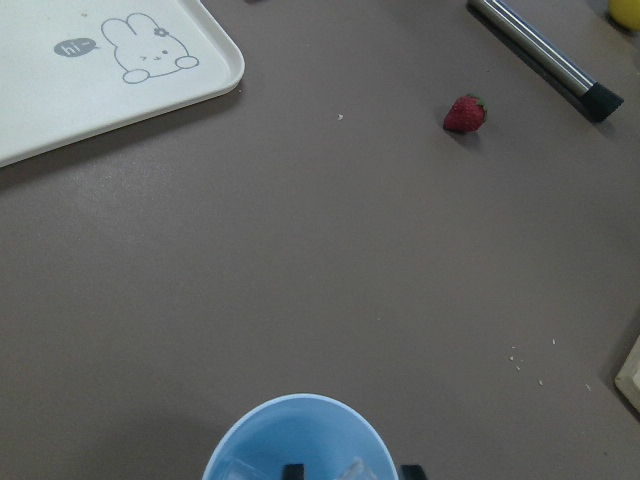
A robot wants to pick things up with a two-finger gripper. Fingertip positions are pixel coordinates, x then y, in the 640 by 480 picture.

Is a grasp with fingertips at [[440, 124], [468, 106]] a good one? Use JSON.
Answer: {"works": true}

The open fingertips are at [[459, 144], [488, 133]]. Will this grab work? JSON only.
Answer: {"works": false, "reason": "slips"}

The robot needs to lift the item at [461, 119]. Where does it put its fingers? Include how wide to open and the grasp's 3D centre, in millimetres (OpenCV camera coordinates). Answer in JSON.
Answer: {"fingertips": [[453, 89], [468, 151]], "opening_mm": 75, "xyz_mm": [126, -111, 419]}

